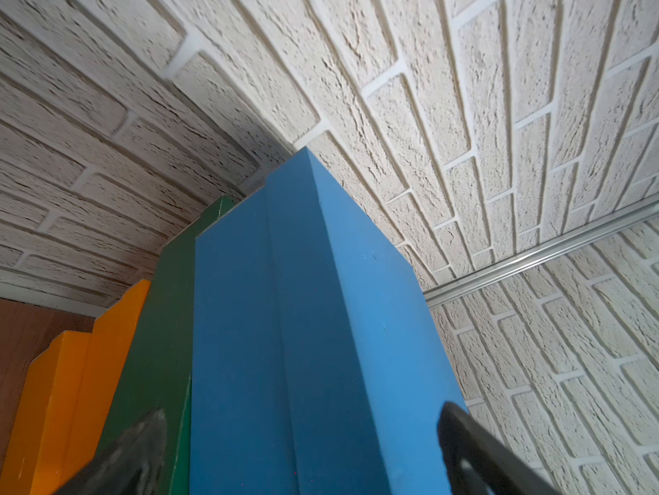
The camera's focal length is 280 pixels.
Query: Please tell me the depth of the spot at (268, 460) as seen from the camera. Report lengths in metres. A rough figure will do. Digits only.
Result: 0.13
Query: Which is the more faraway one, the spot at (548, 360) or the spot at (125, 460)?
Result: spot at (548, 360)
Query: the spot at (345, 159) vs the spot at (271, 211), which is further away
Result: spot at (345, 159)
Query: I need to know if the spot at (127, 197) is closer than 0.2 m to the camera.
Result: Nope.
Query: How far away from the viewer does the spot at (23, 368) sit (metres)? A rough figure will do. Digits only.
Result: 0.34
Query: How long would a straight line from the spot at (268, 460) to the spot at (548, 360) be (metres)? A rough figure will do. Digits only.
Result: 0.71
